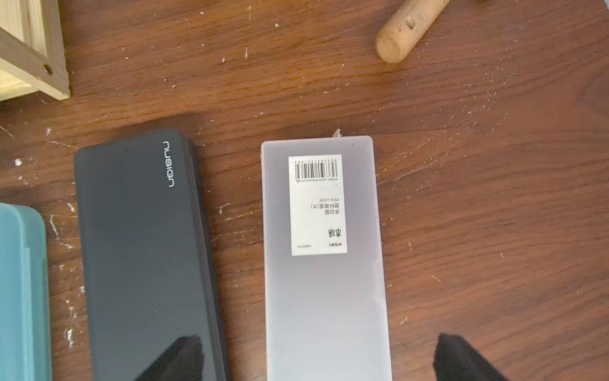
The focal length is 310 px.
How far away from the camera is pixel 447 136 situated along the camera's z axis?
0.726 ft

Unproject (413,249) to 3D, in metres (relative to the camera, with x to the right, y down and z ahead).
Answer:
(0.074, 0.037, 0.210)

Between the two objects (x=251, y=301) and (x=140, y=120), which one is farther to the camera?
(x=140, y=120)

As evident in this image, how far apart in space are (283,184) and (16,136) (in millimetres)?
204

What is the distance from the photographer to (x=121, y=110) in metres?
0.225

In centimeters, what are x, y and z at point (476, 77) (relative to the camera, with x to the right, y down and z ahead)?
(12.9, -7.9, 22.9)

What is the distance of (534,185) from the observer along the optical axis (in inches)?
8.52

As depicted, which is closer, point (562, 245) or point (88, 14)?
point (562, 245)

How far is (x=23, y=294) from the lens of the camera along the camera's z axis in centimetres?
19.2

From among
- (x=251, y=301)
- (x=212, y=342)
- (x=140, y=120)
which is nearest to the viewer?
(x=212, y=342)

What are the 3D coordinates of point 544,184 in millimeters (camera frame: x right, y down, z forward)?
(169, -4, 217)

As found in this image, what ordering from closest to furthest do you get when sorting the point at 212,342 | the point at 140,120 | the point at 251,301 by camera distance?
the point at 212,342 → the point at 251,301 → the point at 140,120

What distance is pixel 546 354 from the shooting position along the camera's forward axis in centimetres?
20.0

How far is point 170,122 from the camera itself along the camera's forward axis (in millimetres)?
223

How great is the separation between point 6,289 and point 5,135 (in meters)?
0.105

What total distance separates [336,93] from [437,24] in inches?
3.78

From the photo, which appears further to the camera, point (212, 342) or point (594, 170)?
point (594, 170)

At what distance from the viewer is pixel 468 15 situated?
0.237 m

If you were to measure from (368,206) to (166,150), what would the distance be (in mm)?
132

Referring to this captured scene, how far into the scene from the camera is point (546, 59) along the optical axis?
0.232 m

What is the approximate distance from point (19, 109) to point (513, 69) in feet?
1.217

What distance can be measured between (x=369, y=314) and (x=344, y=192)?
0.068m

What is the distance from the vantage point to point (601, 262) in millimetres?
208
